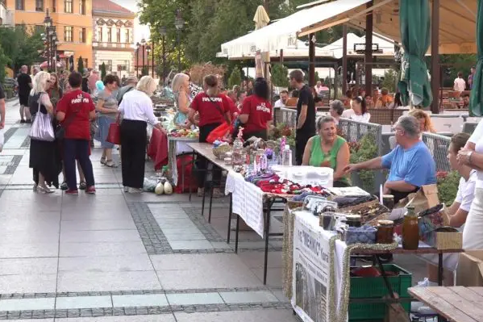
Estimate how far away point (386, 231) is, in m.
6.22
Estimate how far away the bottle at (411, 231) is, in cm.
627.0
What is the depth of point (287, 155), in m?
10.55
